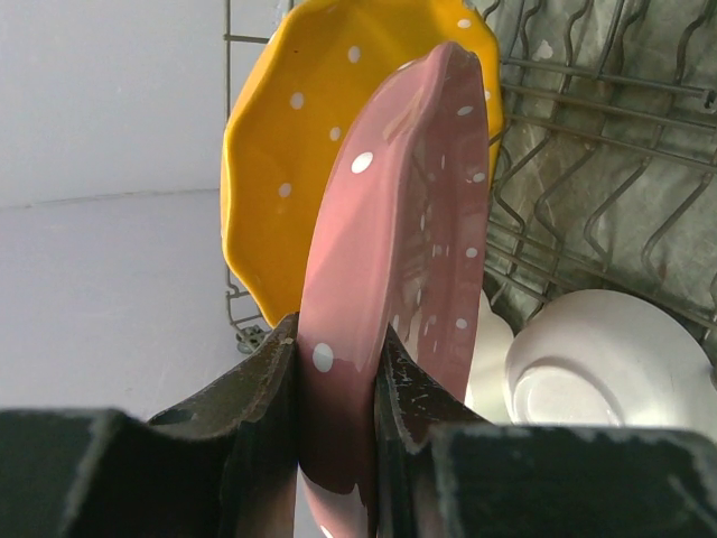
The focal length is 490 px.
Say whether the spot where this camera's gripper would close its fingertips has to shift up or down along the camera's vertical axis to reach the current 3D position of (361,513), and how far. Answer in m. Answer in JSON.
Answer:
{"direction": "down", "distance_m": 0.035}

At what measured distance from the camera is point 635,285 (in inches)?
10.30

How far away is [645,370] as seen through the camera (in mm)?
216

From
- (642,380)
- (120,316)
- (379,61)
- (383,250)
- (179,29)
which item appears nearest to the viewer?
(383,250)

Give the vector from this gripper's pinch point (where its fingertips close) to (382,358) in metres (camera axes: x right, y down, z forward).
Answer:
(0.010, 0.001, -0.043)

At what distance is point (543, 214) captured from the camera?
297 mm

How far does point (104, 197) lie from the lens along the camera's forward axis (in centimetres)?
57.3

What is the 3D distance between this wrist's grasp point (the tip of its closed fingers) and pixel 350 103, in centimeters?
12.9

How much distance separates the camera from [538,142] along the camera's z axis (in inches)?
11.44

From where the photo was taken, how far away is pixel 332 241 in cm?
11.1

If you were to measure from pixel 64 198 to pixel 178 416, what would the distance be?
0.57 m

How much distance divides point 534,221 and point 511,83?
8.6 centimetres

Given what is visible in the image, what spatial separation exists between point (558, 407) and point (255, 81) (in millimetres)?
209

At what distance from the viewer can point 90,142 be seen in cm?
50.7

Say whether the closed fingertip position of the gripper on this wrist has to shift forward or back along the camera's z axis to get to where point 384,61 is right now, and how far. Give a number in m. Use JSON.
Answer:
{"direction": "forward", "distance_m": 0.087}

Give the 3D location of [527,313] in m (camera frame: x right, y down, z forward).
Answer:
(0.111, 0.029, 0.317)

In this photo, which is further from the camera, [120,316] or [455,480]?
[120,316]

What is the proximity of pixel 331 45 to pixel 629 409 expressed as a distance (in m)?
0.21

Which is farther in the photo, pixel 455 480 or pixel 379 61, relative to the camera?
pixel 379 61

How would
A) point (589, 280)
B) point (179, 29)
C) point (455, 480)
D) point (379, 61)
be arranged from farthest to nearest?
1. point (179, 29)
2. point (589, 280)
3. point (379, 61)
4. point (455, 480)

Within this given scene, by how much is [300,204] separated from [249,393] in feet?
0.51

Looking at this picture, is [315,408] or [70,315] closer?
[315,408]

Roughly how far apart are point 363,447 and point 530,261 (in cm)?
23.8

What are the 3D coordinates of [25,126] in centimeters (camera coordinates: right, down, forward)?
(-31.7, -13.6, 45.8)

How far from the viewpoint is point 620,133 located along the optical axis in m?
0.25

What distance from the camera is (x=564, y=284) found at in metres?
0.29

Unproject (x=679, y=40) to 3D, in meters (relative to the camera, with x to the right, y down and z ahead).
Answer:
(0.150, -0.107, 0.223)
